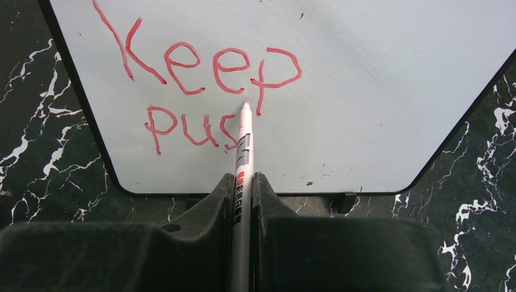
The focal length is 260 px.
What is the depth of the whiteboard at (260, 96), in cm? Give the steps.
Physical span ≈ 28.6 cm
Endpoints: (86, 96), (477, 96)
Span in pixels = 477 - 86 = 391 px
Depth = focal length * physical span / span in pixels = 260 * 28.6 / 391 = 19.0 cm
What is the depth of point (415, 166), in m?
0.26
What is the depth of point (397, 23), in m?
0.16
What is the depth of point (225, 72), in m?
0.17
